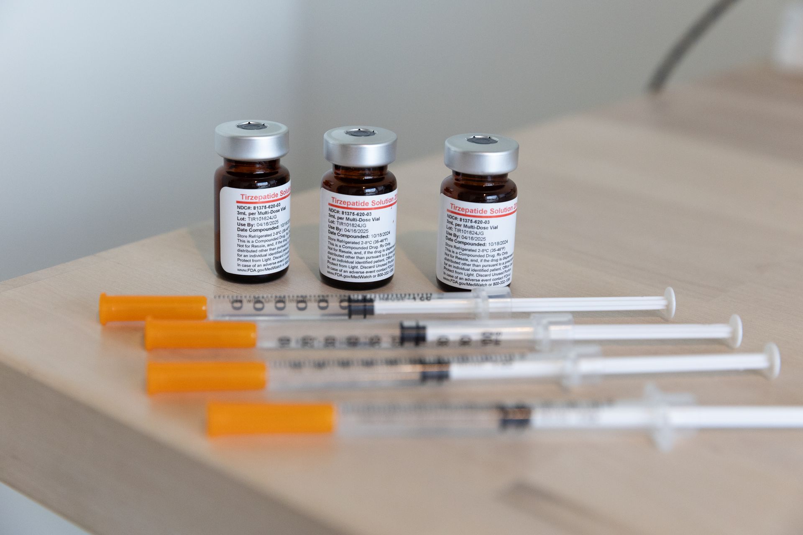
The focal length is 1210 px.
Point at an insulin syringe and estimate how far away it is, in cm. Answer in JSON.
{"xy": [440, 367], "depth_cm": 29.4}
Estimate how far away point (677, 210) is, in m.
0.421
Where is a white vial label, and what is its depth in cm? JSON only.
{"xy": [357, 237], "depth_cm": 33.0}
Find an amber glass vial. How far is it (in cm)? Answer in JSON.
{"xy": [357, 207], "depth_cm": 32.6}
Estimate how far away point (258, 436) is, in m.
0.274
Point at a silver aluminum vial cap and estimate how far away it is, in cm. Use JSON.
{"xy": [251, 140], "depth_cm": 31.9}
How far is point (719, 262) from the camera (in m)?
0.377
